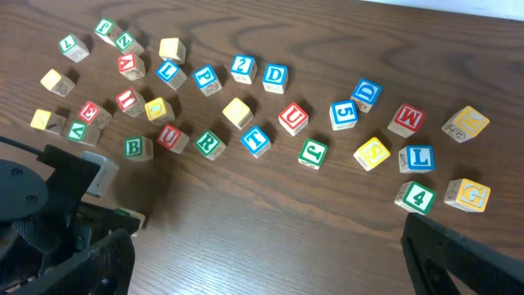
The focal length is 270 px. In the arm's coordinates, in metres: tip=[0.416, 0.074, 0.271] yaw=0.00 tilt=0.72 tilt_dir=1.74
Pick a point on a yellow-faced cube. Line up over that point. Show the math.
Yellow-faced cube: at (372, 152)
Going straight down, the gripper lands at: (289, 229)
Gap right in the picture ~ 0.106 m
Gap up in the picture ~ 0.093 m
Picture right, in the arm's axes = (cos(yaw), sin(yaw)) = (cos(0.00), sin(0.00)) = (1.000, 0.000)
Picture up, in the arm's axes = (-sin(yaw), cos(yaw)) = (0.000, 1.000)
Move = gap right * picture right + gap up * picture up = 0.106 * (1.000, 0.000) + 0.093 * (0.000, 1.000) = (0.106, 0.093) m
Goal = tip + move = (0.416, 0.074) + (0.106, 0.093) = (0.522, 0.167) m
Length of the move = sqrt(0.106**2 + 0.093**2) = 0.141 m
Lined up before the move (within 0.02 m)? 0.141 >= 0.02, so no
